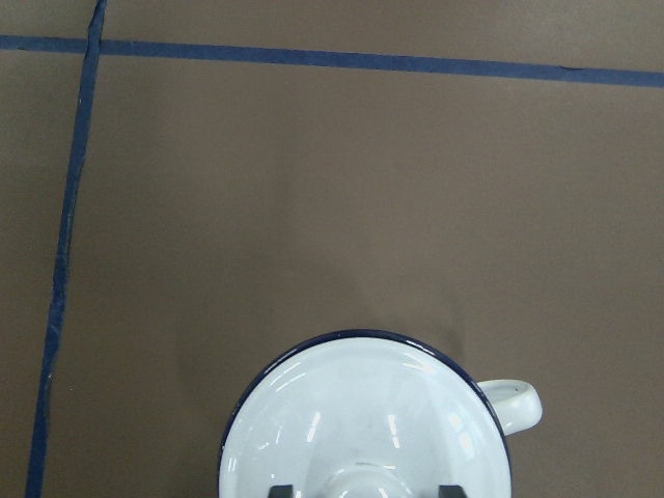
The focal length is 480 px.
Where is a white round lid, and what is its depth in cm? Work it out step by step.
Pixel: (363, 414)
Edge pixels: (233, 414), (494, 414)
Span in pixels = 494 − 233 = 261 px
True span ≈ 10.6 cm
Depth = focal length × true span / span in pixels = 480 × 10.6 / 261 = 19.5 cm
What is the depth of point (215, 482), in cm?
27.9
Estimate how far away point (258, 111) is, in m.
0.300
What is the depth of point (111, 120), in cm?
30.3
